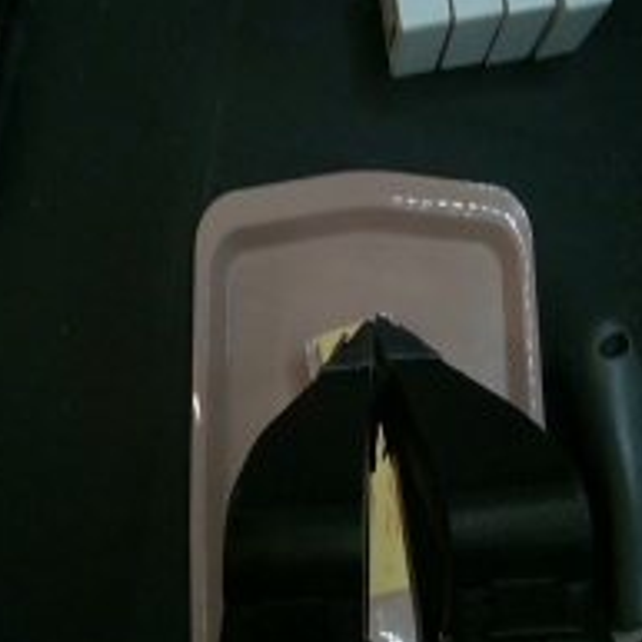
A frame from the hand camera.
Can you measure the pink tray at column 257, row 360 to point column 14, row 367? Roughly is fine. Approx. 10 centimeters.
what depth is point column 14, row 367 at
Roughly is fine. Approx. 21 centimeters.
what depth is point column 211, row 464 at
Roughly is fine. Approx. 21 centimeters.
Say the depth of the pink tray at column 257, row 360. Roughly is fine. Approx. 22 centimeters.
